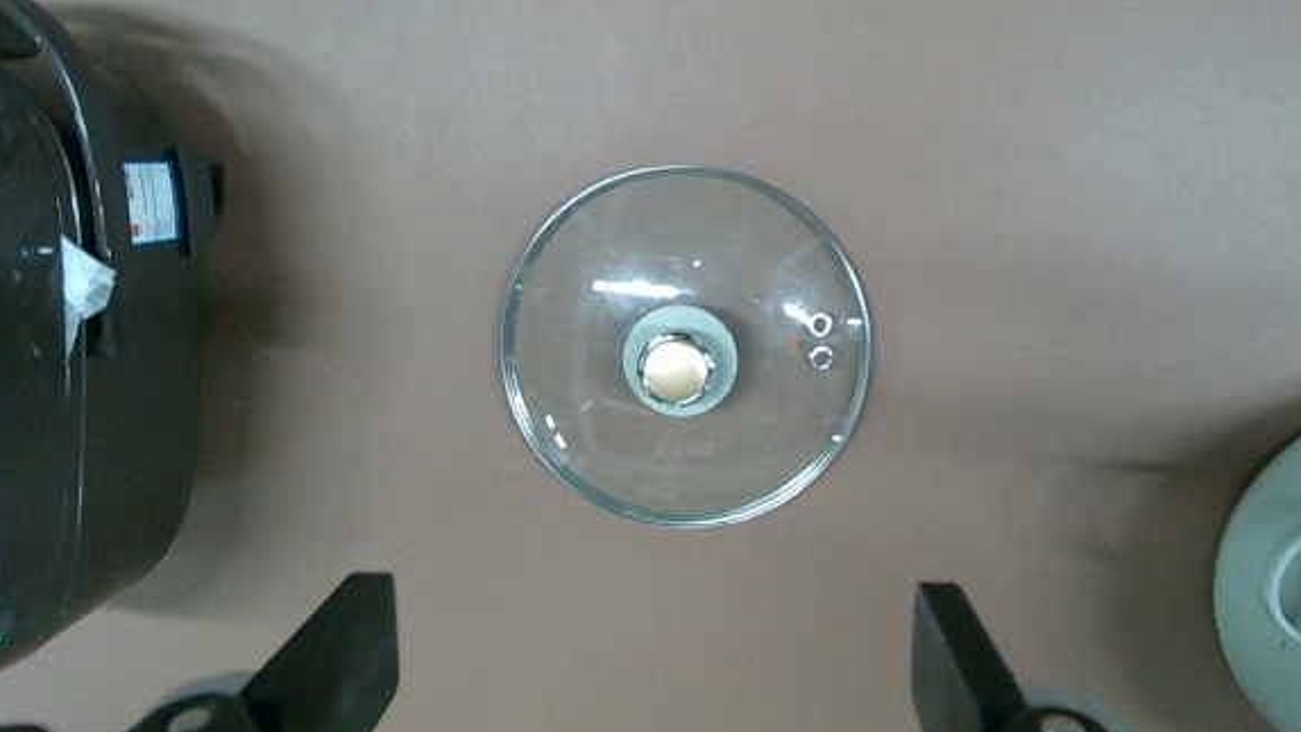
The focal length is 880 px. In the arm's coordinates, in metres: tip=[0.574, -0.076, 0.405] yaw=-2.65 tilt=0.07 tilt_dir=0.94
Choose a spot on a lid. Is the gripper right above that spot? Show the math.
Lid: pixel (687, 327)
Going straight down, the gripper lands at: (734, 320)
Offset right in the picture ≈ -0.027 m
Offset up in the picture ≈ 0.000 m
Picture right, in the arm's axes = (cos(yaw), sin(yaw)) = (cos(-2.65), sin(-2.65)) = (-0.882, -0.472)
Picture up, in the arm's axes = (-sin(yaw), cos(yaw)) = (0.472, -0.882)
Move = offset right × picture right + offset up × picture up = -0.027 × (-0.882, -0.472) + 0.000 × (0.472, -0.882) = (0.024, 0.013) m
Target = tip + move = (0.574, -0.076) + (0.024, 0.013) = (0.598, -0.063) m
Length of the move = √(0.024² + 0.013²) = 0.027 m
Lined up (within 0.02 m)? 0.027 ≥ 0.02, so no
